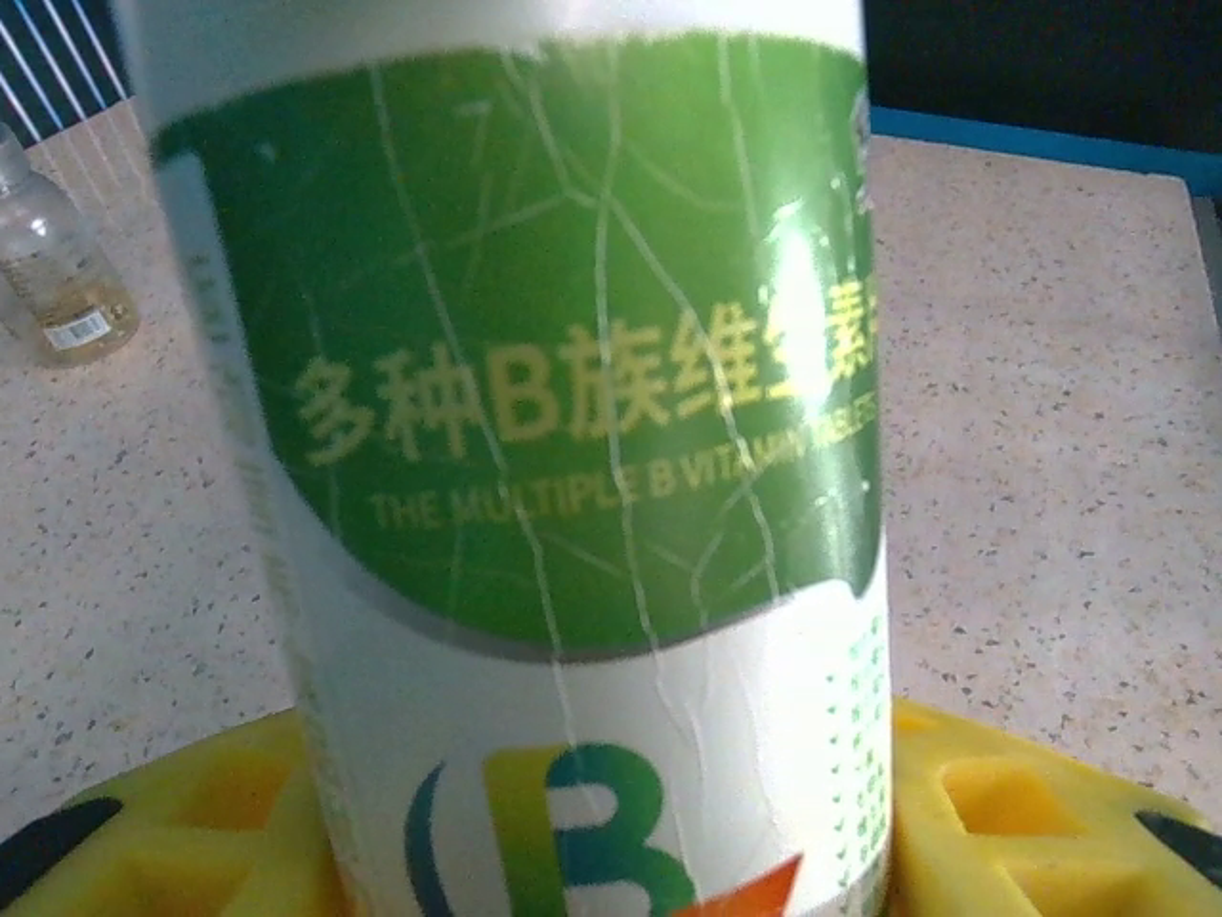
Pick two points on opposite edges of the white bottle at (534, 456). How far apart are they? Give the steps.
Physical span ≈ 4.5 cm
Edge pixels: (241, 468), (880, 442)
Span in pixels = √((880 − 241)² + (468 − 442)²) = 640 px
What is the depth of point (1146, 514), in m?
0.27
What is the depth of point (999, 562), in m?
0.26
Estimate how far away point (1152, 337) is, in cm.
33.4
